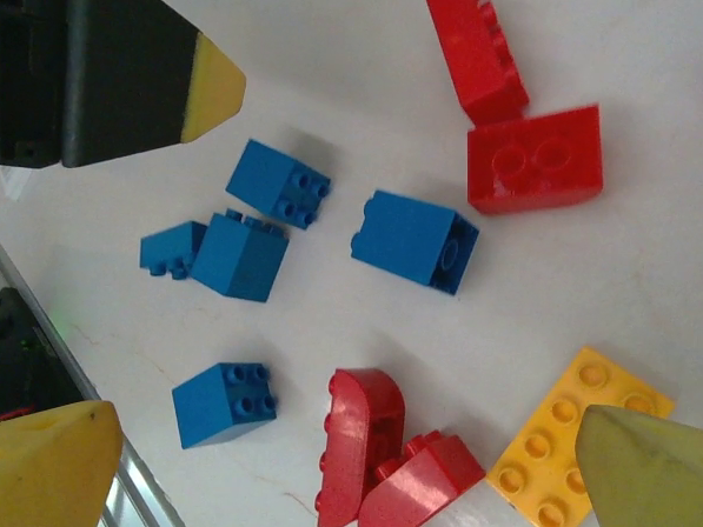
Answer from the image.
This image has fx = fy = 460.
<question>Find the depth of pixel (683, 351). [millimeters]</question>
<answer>158 millimeters.</answer>
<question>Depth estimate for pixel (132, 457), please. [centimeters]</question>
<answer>29.8 centimeters.</answer>
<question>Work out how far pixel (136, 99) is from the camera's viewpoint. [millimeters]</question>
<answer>138 millimeters.</answer>
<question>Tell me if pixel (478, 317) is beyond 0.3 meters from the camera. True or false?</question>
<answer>False.</answer>
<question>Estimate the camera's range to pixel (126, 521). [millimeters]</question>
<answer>286 millimeters.</answer>
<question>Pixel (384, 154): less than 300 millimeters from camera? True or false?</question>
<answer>True.</answer>
